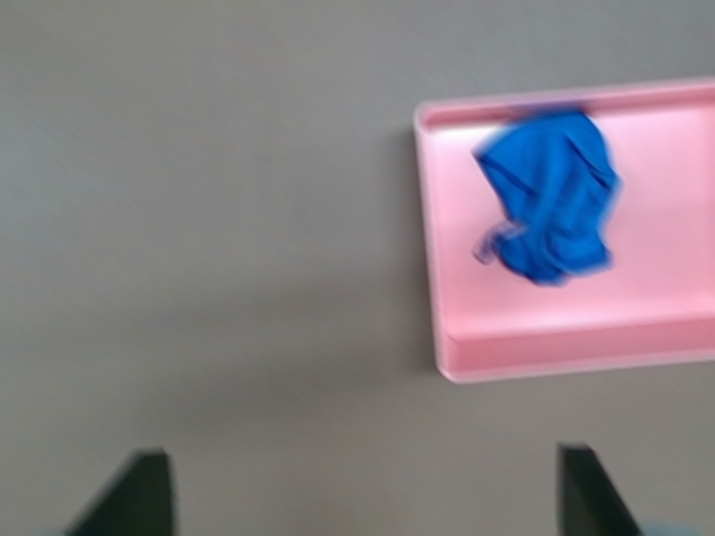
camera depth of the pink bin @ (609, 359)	58.7cm
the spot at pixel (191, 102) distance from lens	65.9cm
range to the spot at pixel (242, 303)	68.8cm
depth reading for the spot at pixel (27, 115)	67.7cm
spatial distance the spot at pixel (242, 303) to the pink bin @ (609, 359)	36.5cm
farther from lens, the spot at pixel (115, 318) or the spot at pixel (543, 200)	The spot at pixel (115, 318)
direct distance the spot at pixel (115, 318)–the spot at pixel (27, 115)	22.4cm
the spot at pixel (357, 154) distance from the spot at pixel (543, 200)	18.9cm
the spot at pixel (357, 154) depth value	65.3cm
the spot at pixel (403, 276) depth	66.8cm
